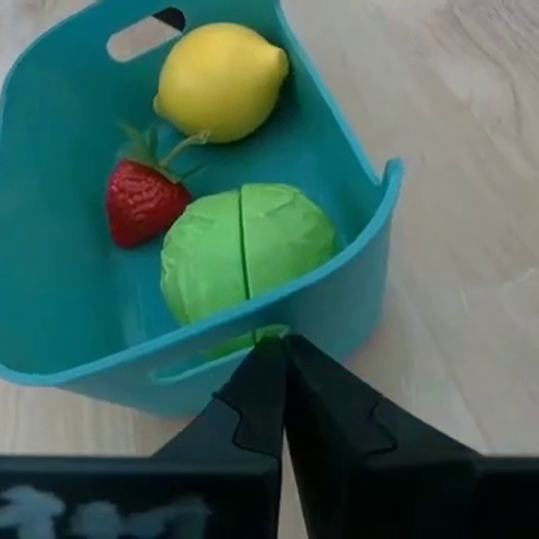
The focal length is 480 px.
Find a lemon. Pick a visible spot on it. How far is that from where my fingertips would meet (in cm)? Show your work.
Where the fingertips would meet: pixel (280, 353), depth ≈ 10.9 cm
Lemon: pixel (225, 68), depth ≈ 17.3 cm
Forward = object depth − fingertip depth = 17.3 − 10.9 = 6.4 cm
Right of the fingertips ≈ -1.3 cm
Down from the fingertips ≈ -9.2 cm
Straight-line distance = √(forward² + right² + down²) = √(6.4² + (-1.3)² + (-9.2)²) = 11.3 cm
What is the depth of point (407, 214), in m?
0.159
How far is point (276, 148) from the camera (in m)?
0.194
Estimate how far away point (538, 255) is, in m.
0.138
